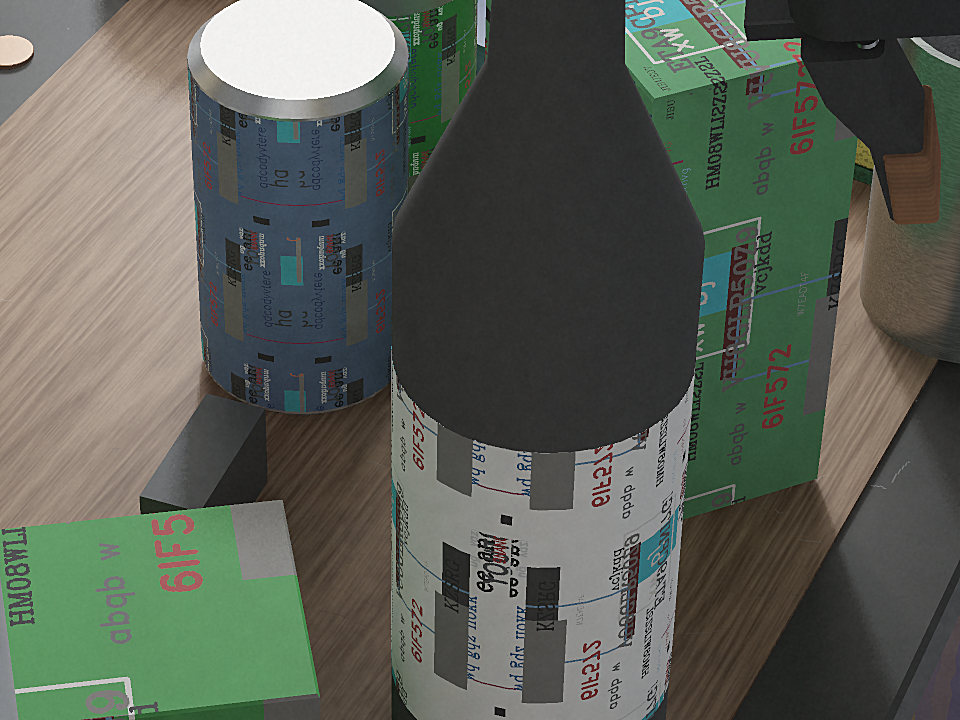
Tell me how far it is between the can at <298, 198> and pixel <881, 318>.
21.1 cm
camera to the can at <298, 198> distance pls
93.2 cm
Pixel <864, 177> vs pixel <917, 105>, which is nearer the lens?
pixel <917, 105>
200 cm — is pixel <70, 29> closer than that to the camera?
yes
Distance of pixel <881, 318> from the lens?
102.8 cm
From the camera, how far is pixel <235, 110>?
91.7 cm
